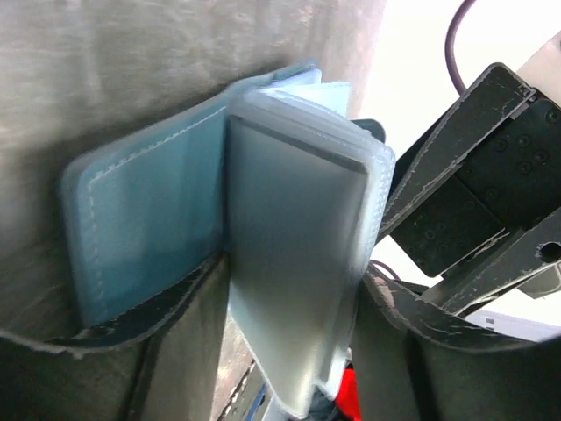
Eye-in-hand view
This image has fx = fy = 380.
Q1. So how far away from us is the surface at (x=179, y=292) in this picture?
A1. That's 10 cm.

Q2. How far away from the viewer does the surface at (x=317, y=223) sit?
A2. The surface at (x=317, y=223) sits about 11 cm away.

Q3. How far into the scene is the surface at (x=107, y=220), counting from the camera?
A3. I'd estimate 8 cm.

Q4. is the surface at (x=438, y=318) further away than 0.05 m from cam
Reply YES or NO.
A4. YES

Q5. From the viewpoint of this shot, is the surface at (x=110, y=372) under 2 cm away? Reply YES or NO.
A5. NO

